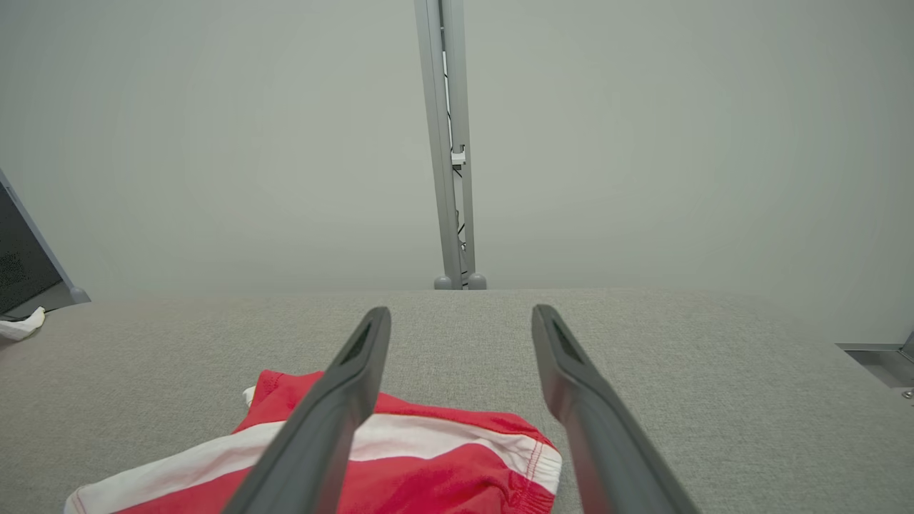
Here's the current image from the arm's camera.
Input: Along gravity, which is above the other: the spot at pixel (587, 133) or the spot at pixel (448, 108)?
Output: the spot at pixel (448, 108)
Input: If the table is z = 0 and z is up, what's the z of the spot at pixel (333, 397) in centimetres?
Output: 16.0 centimeters
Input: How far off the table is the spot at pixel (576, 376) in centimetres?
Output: 15.9 centimeters
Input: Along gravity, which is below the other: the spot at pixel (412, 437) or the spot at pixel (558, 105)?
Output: the spot at pixel (412, 437)
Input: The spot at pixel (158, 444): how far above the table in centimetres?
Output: 0.0 centimeters
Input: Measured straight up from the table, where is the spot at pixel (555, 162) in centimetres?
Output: 11.0 centimeters
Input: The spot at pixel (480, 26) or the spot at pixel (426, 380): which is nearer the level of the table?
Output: the spot at pixel (426, 380)
